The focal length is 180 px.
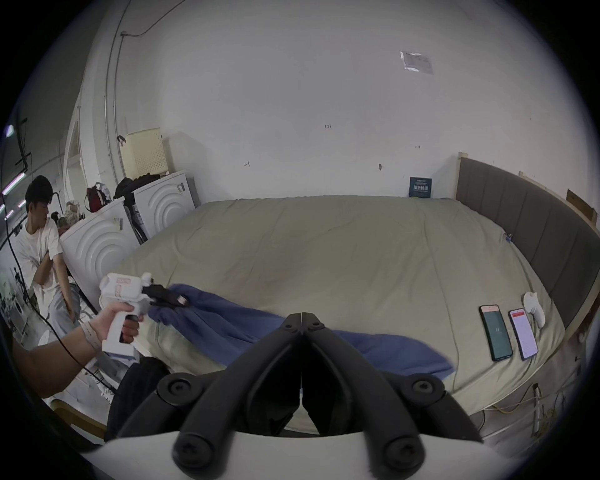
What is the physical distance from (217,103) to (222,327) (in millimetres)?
1551

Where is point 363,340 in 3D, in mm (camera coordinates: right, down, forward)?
(119, 189, 287)

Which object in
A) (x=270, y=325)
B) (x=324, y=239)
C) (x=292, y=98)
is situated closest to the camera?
(x=270, y=325)

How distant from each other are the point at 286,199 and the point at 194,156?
3.385 ft

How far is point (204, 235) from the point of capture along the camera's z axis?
816 millimetres

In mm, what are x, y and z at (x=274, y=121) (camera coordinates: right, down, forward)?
(-180, -833, 1060)

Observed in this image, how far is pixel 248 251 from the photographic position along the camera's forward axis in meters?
0.64

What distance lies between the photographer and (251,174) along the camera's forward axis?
131.3 cm

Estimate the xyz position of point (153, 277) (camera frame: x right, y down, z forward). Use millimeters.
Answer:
(-591, 150, 548)

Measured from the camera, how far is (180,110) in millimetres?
1099

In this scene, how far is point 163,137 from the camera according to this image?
127.6 cm

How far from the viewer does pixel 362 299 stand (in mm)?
400

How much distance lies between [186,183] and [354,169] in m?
1.40

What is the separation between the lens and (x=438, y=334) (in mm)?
273

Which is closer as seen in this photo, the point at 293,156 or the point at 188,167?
the point at 293,156

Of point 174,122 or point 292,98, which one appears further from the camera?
point 174,122

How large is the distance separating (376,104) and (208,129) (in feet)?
4.27

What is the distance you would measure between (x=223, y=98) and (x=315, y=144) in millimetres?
843

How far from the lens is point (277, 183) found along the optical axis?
4.259 feet

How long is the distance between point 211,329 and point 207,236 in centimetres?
59.3

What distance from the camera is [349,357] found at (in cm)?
6.2

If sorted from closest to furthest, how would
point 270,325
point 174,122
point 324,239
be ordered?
point 270,325 < point 324,239 < point 174,122

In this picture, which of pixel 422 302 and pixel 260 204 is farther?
pixel 260 204
